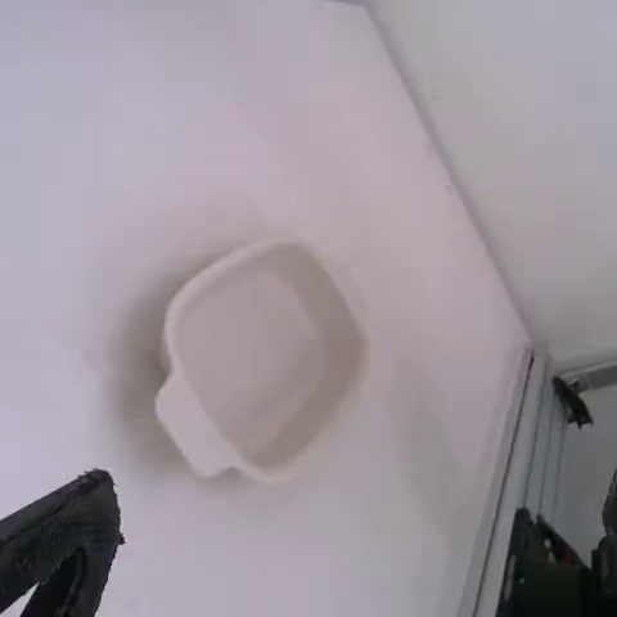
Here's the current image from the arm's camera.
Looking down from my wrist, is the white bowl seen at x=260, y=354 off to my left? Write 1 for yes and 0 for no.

1

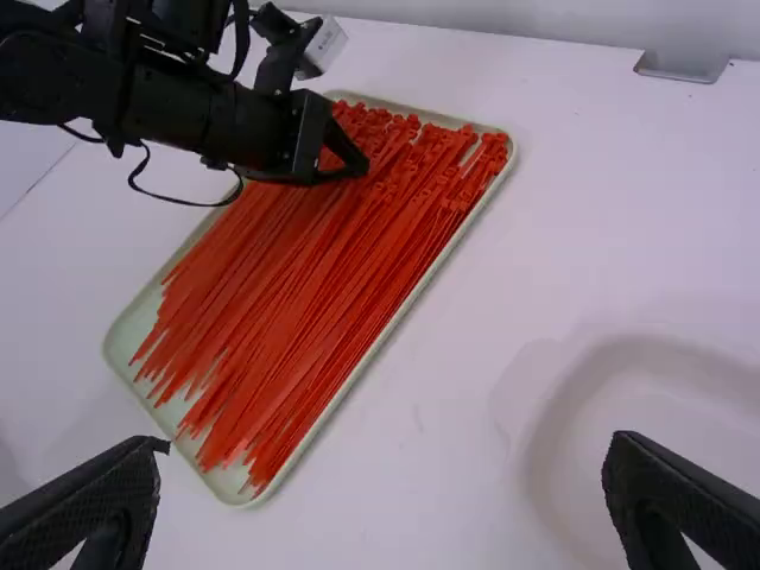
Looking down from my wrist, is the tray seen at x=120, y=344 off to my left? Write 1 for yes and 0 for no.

1

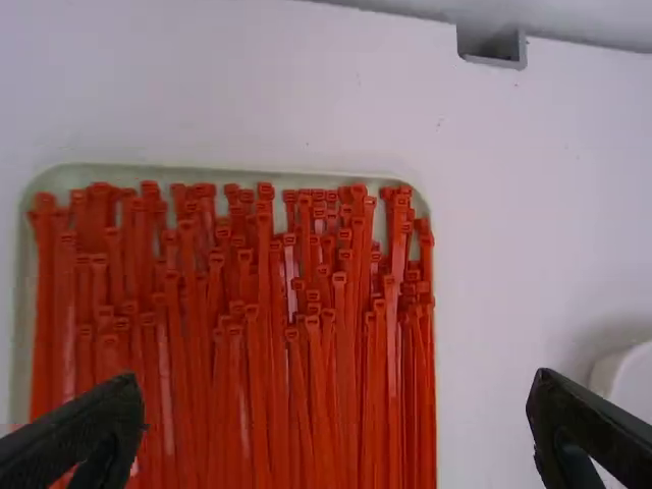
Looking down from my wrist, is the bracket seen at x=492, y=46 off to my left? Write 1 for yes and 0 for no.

0

